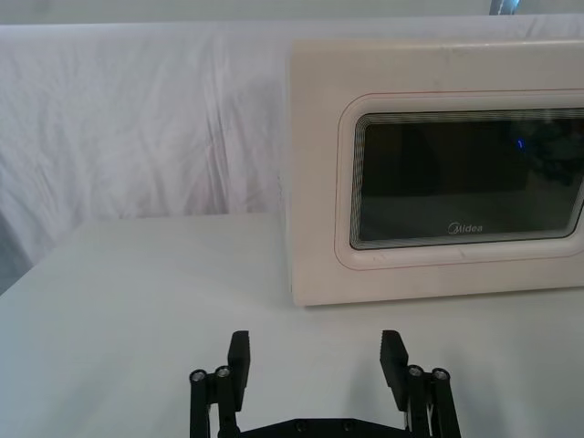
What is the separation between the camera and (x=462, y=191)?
325 millimetres

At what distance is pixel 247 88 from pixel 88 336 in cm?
43.9

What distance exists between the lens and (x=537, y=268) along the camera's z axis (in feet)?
1.210

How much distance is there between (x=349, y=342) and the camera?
13.14 inches

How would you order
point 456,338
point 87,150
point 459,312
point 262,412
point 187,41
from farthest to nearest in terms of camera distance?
point 87,150
point 187,41
point 459,312
point 456,338
point 262,412

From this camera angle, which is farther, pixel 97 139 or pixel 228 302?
pixel 97 139

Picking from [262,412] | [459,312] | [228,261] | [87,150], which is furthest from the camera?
[87,150]

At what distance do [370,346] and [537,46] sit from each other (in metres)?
0.281

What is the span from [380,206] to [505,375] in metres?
0.172

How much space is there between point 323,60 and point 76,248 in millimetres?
450

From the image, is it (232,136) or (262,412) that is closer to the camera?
(262,412)

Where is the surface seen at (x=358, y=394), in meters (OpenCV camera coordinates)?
(0.050, 0.138, 0.283)

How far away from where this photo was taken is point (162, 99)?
0.603 m

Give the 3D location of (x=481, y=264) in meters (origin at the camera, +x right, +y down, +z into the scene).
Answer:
(0.186, 0.044, 0.358)

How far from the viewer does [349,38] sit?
0.260m

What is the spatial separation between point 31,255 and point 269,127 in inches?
20.53

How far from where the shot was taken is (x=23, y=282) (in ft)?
1.434

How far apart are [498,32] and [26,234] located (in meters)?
0.916

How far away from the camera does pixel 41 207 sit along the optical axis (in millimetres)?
658

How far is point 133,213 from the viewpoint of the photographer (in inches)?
26.56

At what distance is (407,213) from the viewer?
32.7 cm

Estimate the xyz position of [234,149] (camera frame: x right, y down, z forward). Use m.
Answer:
(-0.105, -0.126, 0.645)

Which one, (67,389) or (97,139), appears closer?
(67,389)
